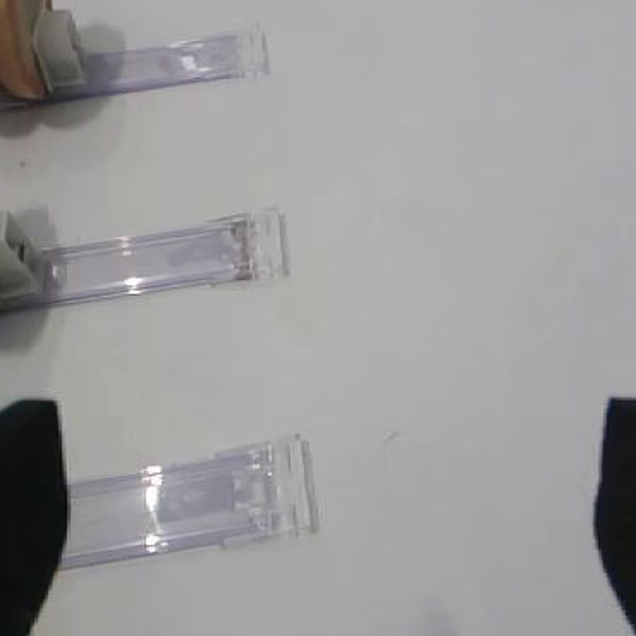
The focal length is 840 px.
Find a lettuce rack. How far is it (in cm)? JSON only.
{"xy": [191, 495], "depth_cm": 33.8}
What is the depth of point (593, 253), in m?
0.389
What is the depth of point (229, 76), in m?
0.488
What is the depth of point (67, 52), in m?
0.472
